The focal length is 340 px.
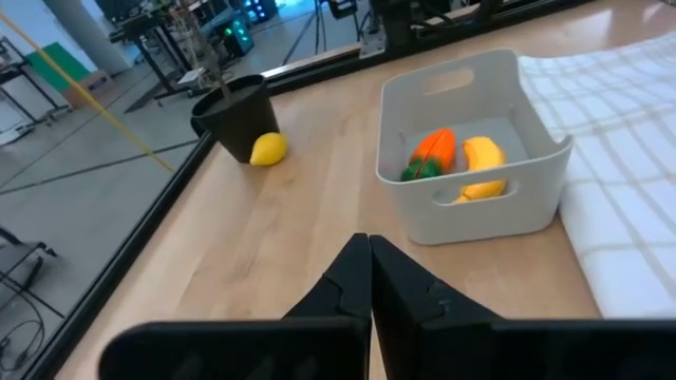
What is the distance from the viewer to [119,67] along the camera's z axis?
5.447m

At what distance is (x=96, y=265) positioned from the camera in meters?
2.058

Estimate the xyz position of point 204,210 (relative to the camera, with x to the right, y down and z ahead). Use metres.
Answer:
(-0.192, 0.024, 0.481)

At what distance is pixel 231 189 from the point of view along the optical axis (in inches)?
19.60

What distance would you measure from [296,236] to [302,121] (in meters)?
0.276

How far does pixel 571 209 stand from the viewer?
0.261 m

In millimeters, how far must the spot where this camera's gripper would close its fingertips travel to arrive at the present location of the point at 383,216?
242

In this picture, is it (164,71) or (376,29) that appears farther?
(164,71)

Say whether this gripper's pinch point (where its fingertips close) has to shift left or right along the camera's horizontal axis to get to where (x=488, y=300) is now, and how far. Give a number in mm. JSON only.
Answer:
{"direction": "right", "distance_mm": 98}

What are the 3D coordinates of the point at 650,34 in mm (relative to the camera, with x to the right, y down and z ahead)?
(392, -202, 429)

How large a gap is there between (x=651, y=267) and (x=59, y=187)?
14.280 ft

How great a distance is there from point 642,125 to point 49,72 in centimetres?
680.7

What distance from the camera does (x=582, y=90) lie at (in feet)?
1.195

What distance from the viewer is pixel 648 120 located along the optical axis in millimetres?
293

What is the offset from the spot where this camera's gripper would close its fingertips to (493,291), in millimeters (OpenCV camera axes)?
(103, 54, 142)

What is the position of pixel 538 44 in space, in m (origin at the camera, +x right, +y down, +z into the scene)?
(0.298, -0.224, 0.511)

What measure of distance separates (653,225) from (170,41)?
4.549 meters

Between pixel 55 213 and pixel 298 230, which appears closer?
pixel 298 230

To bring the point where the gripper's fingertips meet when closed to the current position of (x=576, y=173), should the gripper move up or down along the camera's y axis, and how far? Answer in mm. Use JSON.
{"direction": "up", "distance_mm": 36}

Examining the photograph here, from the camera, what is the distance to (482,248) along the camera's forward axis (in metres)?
0.282

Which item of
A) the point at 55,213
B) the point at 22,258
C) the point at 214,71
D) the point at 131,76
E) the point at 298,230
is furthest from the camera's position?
the point at 131,76

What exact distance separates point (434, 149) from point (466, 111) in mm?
99

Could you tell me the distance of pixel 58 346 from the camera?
350 mm

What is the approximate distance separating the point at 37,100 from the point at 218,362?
6.967 metres

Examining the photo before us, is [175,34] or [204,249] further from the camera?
[175,34]

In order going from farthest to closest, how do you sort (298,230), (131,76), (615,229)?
(131,76)
(298,230)
(615,229)

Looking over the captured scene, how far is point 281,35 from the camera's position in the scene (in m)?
4.902
